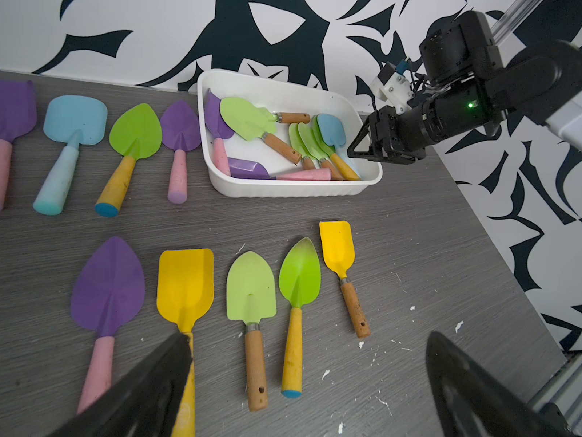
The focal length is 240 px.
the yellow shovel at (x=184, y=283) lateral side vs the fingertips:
left
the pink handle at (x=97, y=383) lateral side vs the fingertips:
left
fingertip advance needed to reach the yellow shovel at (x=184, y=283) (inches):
7.2
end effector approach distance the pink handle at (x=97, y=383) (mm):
82
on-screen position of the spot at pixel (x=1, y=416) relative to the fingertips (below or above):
below
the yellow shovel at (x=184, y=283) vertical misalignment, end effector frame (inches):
5.4 down
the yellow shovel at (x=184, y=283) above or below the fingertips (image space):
above
